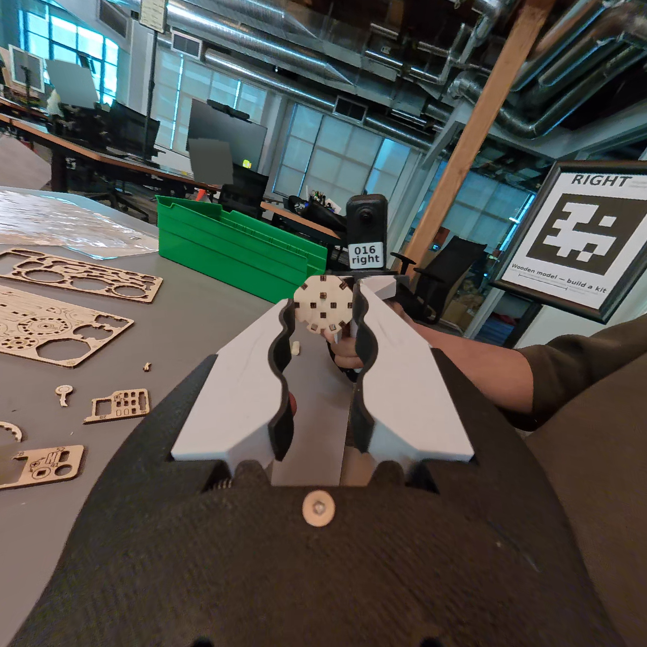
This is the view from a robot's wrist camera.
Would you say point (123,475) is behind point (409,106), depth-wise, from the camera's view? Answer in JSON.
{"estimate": false}
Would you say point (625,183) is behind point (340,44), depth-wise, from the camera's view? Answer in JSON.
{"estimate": false}
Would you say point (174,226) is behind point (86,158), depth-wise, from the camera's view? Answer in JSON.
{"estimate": false}
